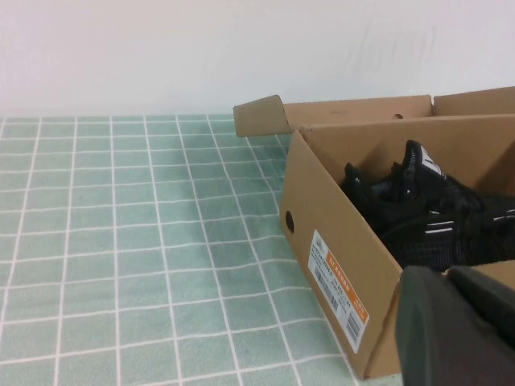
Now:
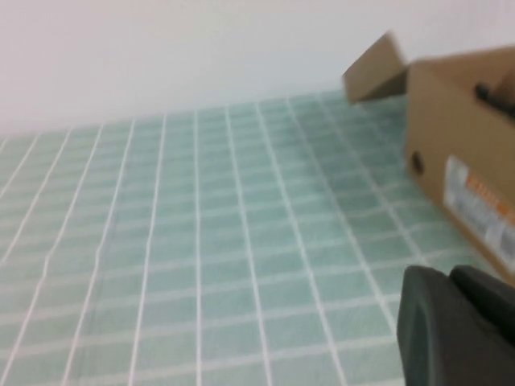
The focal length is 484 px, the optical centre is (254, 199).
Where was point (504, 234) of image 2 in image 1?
[351, 317]
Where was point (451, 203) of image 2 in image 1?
[312, 270]
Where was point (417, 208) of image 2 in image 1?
[284, 266]
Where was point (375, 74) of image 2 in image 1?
[260, 125]
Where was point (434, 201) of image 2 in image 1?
[299, 261]
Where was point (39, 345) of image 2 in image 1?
out of view
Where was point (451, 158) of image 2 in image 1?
[316, 232]
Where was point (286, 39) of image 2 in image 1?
[180, 59]
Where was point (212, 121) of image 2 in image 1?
[94, 134]
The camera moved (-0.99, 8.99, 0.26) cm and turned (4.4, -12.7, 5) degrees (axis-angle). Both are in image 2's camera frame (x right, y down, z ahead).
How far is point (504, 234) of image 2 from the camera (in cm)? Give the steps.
Same point in image 1: (351, 317)
Lens distortion: small
With the camera's turn undone = (351, 317) rotated by (-4.4, 12.7, -5) degrees = (487, 353)
Parallax in y = 353 - 234 = 119 px
Pixels from centre = 353 - 199 = 154 px
Depth = (focal length * move down - pixels from centre * move ahead) / parallax = (484 * 8.99 - 154 * 0.26) / 119 = (4351.16 - 40.04) / 119 = 4311.12 / 119 = 36.2 cm
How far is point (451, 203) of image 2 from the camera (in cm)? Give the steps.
Same point in image 1: (312, 270)
Lens distortion: small
With the camera's turn undone = (312, 270) rotated by (-4.4, 12.7, -5) degrees = (436, 303)
Parallax in y = 303 - 203 = 100 px
Pixels from centre = 303 - 199 = 104 px
Depth = (focal length * move down - pixels from centre * move ahead) / parallax = (484 * 8.99 - 104 * 0.26) / 100 = (4351.16 - 27.04) / 100 = 4324.12 / 100 = 43.2 cm
